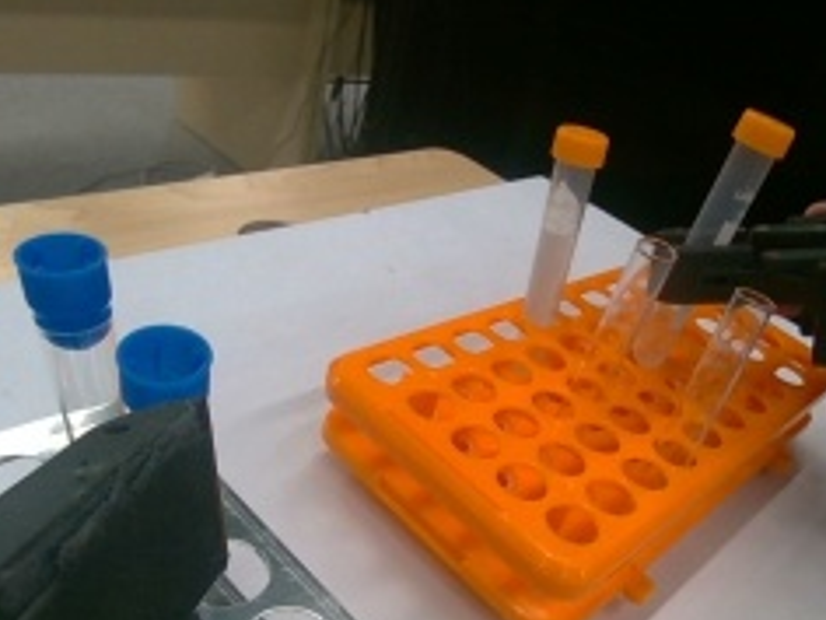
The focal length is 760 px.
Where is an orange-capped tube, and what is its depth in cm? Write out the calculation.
Pixel: (579, 148)
Opposite edges: (535, 324), (585, 127)
Span in the image = √((585 − 535)² + (324 − 127)²) = 203 px
Physical span ≈ 8.5 cm
Distance = focal length × physical span ÷ span in the image = 760 × 8.5 ÷ 203 = 31.8 cm
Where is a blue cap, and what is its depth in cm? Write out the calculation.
Pixel: (166, 355)
Opposite edges: (122, 370), (212, 359)
Span in the image = √((212 − 122)² + (370 − 359)²) = 91 px
Physical span ≈ 1.5 cm
Distance = focal length × physical span ÷ span in the image = 760 × 1.5 ÷ 91 = 12.5 cm
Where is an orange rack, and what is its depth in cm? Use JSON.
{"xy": [537, 474], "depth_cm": 26.1}
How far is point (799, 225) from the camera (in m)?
0.325
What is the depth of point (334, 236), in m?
0.453
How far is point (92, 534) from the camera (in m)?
0.065
